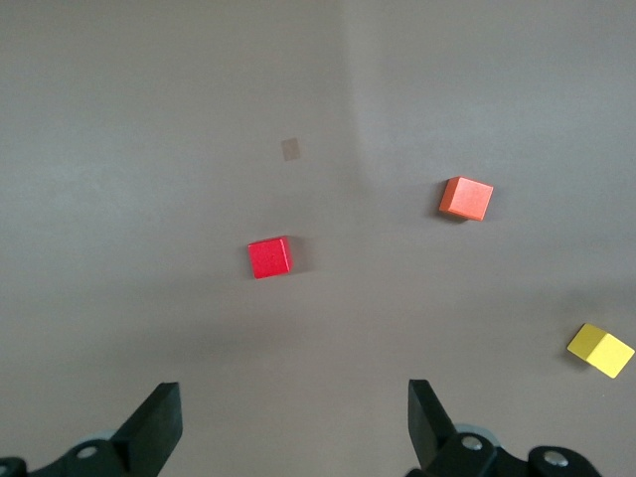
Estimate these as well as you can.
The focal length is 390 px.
teleop here, will the red block at (270, 255) fit between the pads at 0.023 m open?
no
From this vantage point, how far off is the red block at (270, 255), in meters?
0.535 m
